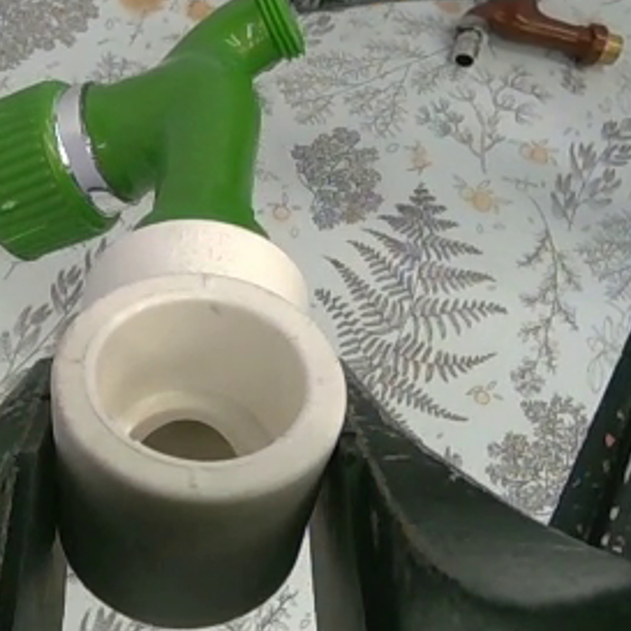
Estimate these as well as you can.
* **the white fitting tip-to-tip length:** 6 cm
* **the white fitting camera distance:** 12 cm
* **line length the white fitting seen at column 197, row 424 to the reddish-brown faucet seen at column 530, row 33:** 53 cm
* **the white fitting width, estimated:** 3 cm
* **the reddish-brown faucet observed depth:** 58 cm
